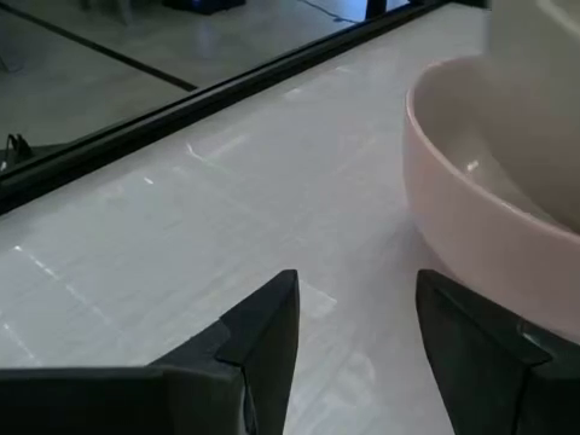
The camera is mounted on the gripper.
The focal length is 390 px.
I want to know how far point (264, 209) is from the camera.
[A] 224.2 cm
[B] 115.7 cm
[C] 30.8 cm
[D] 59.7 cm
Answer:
C
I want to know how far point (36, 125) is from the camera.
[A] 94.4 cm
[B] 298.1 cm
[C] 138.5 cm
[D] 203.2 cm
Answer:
D
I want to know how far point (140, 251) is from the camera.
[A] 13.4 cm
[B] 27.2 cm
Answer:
B
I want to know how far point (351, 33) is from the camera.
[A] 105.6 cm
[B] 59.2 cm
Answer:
B
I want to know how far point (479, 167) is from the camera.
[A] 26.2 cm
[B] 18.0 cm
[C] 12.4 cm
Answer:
A
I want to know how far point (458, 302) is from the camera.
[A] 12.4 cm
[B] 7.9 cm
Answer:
B
